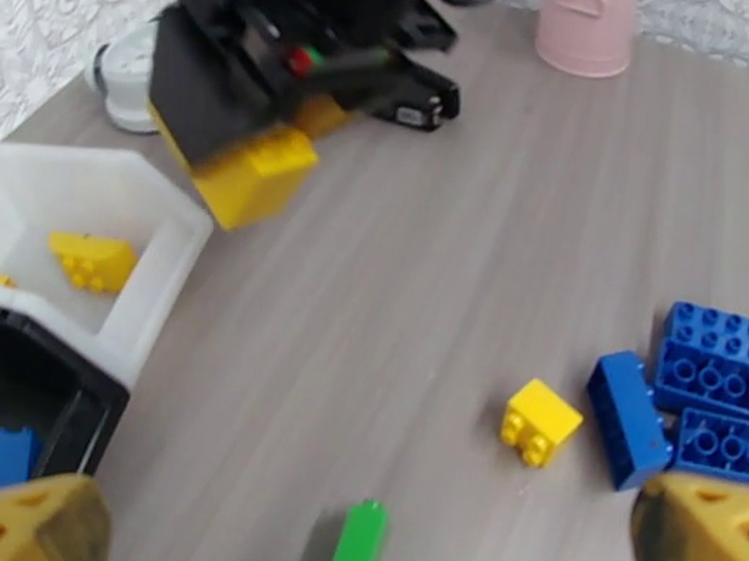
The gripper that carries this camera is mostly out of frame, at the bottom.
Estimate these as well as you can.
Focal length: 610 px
> Could you tell me the side and height adjustment to line the gripper up with the green lego located at (x=358, y=548)? Answer in a sentence.
The horizontal and vertical correction to target the green lego located at (x=358, y=548) is 2 mm to the left and 137 mm down.
> Is it a move to the right to line the TCP up with the yellow lego located at (x=539, y=421)? Yes or no?
yes
> How much more forward travel do the fingers need to be level with the yellow lego located at (x=539, y=421)? Answer in a sentence.
The approach-axis offset between the TCP and the yellow lego located at (x=539, y=421) is 129 mm.
> What distance along the pointing axis separates the jaws from the green lego located at (x=358, y=548)? Answer in a sentence.
To be level with the green lego located at (x=358, y=548), the gripper must still advance 81 mm.
